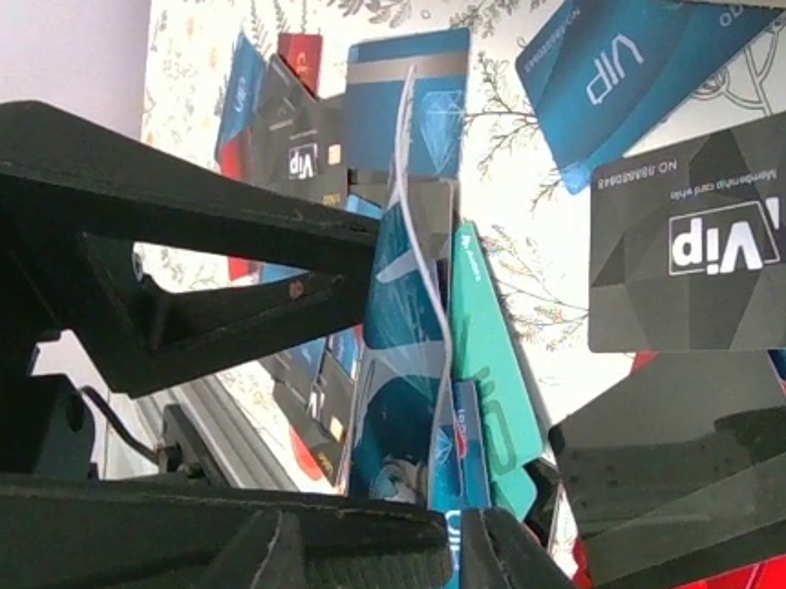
Question: In Hebrew reading order, which of the blue card at x=627, y=50 or the black card at x=752, y=225 would be read first?
Answer: the black card

Question: If each object's y is its pixel distance from the top edge of the image, which is farther from zero, the black card at x=752, y=225 or the blue card at x=627, y=50?
Answer: the black card

Question: After turning this image 90 degrees to the left, is the black card at x=752, y=225 in the bottom or top half?
Answer: top

Question: As the camera sees it, are both 'the gripper isn't left of the blue card at x=627, y=50' and 'the blue card at x=627, y=50 isn't right of the gripper' true?
Answer: no

